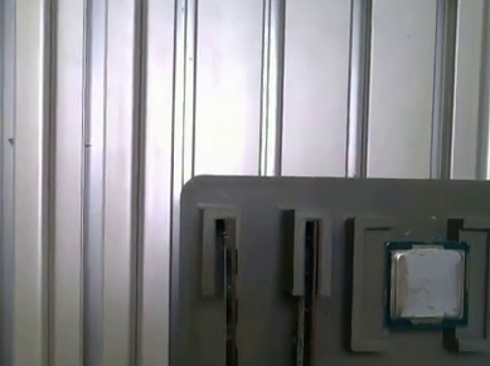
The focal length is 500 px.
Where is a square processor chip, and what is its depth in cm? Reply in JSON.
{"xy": [427, 293], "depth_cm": 20.7}
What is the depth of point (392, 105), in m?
0.222
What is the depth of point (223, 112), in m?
0.220
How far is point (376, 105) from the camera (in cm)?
22.2
